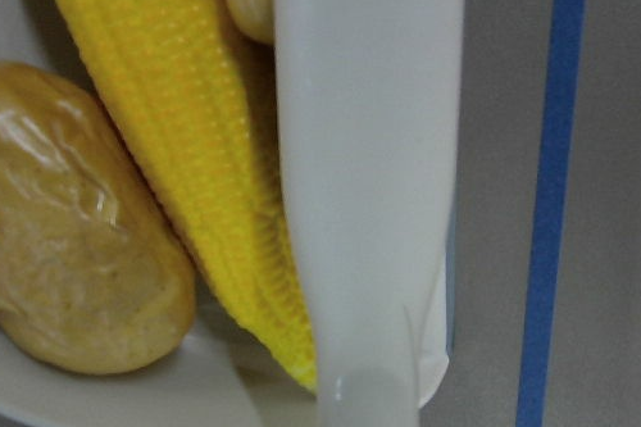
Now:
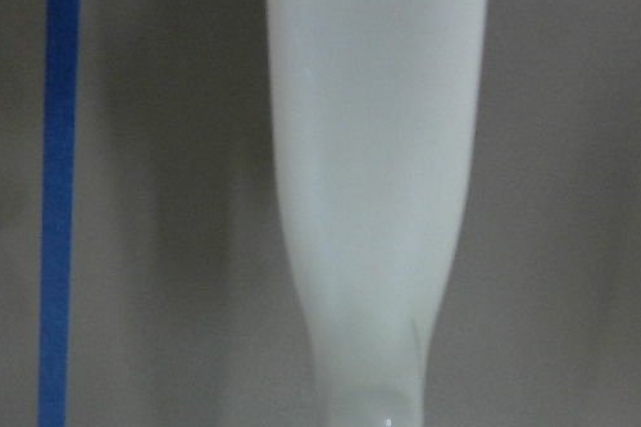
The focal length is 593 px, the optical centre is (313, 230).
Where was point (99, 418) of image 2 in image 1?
out of view
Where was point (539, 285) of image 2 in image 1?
out of view
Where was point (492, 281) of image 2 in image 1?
out of view
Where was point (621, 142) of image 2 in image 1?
out of view
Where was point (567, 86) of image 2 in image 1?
out of view
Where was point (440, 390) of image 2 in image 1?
out of view
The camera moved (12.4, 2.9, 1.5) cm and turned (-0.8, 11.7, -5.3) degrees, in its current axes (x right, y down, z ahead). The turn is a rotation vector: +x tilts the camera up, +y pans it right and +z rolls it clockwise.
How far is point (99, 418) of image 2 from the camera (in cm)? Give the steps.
Match in image 1: out of view, so can't triangulate
Estimated depth ≈ 23.1 cm
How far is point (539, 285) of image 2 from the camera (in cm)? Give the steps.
Match in image 1: out of view, so can't triangulate
Estimated depth ≈ 24.8 cm
